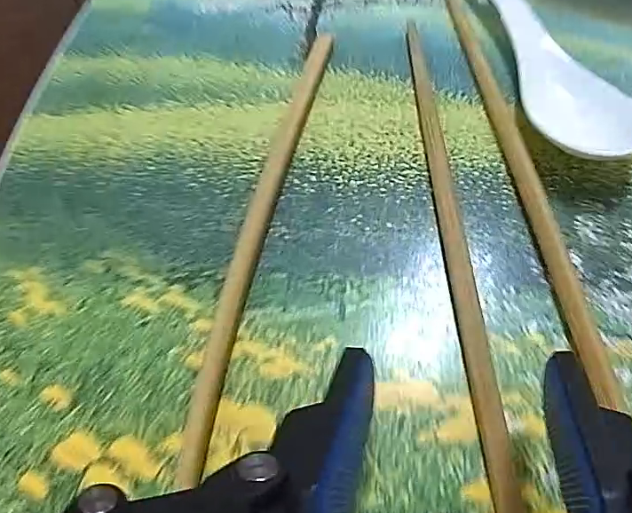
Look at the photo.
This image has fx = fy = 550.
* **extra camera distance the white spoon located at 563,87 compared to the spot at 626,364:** 4.3 cm
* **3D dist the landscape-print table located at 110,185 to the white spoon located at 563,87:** 17.6 cm
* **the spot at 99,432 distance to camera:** 15.0 cm
